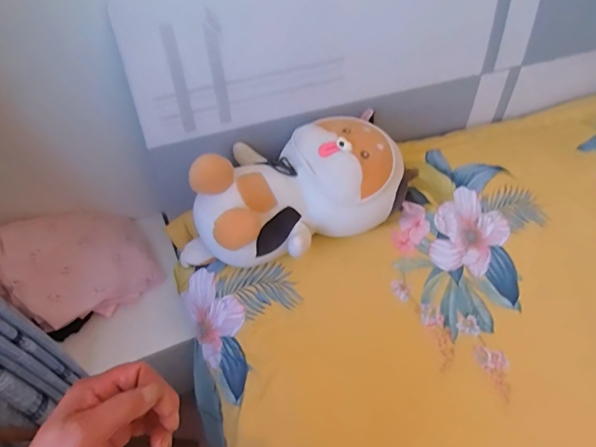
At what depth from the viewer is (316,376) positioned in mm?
829

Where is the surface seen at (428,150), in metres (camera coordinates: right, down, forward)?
(0.319, -0.178, 1.049)

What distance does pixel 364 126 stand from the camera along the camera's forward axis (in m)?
0.864

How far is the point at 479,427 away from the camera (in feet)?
2.555

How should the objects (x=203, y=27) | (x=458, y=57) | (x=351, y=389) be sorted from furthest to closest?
(x=458, y=57) > (x=351, y=389) > (x=203, y=27)

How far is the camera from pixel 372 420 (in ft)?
2.608

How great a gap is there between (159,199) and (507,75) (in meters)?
0.948

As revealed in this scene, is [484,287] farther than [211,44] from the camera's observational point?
Yes

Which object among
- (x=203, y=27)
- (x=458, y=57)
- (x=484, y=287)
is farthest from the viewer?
(x=458, y=57)

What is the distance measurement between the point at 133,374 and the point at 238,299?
0.521 m

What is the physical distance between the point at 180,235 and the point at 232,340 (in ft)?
0.978

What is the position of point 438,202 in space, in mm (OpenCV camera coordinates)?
(315, -48, 966)

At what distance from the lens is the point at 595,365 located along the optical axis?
2.771ft

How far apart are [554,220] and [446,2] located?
1.870ft

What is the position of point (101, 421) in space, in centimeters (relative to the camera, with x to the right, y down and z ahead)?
(-13.8, 14.0, 30.3)

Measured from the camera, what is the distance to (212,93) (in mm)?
848

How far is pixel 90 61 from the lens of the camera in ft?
2.245

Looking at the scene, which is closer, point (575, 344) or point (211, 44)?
point (211, 44)

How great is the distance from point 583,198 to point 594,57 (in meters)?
0.527

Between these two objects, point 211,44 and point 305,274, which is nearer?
point 211,44

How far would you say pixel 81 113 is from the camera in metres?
0.778

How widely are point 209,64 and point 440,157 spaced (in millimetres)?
572

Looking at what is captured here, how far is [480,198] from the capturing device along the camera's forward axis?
0.977m
